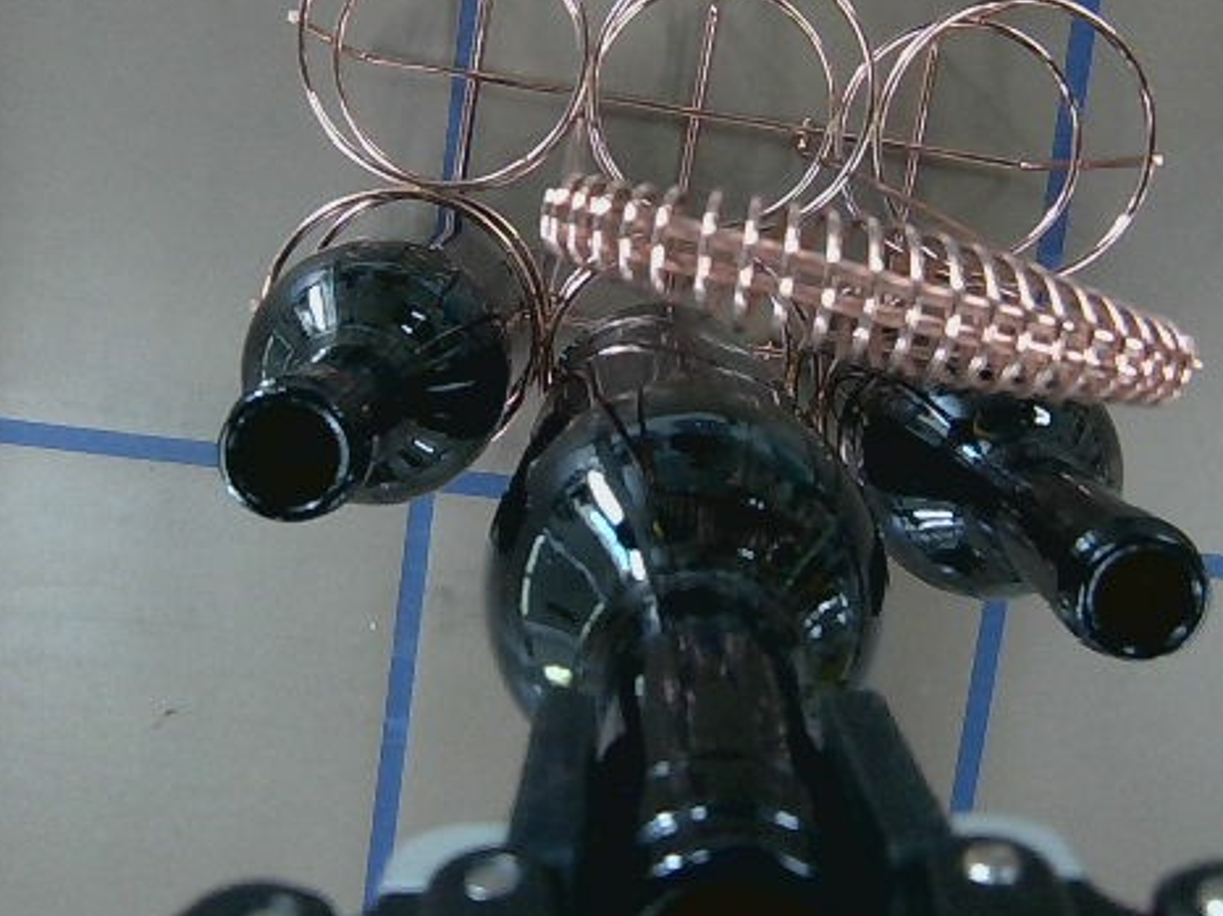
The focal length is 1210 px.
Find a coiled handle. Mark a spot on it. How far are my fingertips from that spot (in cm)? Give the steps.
Where the fingertips would meet: at (709, 765), depth ≈ 16.0 cm
Coiled handle: at (875, 279), depth ≈ 15.7 cm
Ahead = object depth - fingertip depth = 15.7 - 16.0 = -0.3 cm
Right of the fingertips ≈ 2.1 cm
Down from the fingertips ≈ -6.4 cm
Distance = √(ahead² + right² + down²) = √((-0.3)² + 2.1² + (-6.4)²) = 6.7 cm
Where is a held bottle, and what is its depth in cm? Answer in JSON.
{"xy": [691, 539], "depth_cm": 19.2}
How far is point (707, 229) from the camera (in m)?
0.158
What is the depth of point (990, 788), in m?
0.509
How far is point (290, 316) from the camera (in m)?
0.309
